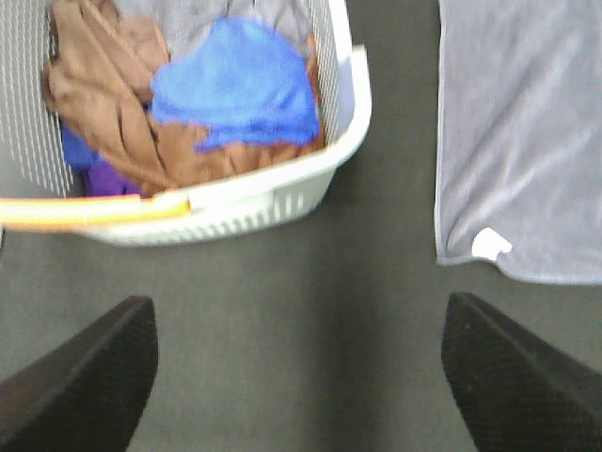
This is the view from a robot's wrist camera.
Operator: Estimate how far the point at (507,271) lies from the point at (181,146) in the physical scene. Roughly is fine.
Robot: 33 cm
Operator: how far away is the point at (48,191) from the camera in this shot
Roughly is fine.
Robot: 38 cm
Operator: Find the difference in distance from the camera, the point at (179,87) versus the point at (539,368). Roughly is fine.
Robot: 35 cm
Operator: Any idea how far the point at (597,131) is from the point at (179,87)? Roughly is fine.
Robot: 43 cm
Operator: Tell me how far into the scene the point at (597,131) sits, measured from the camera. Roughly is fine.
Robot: 49 cm
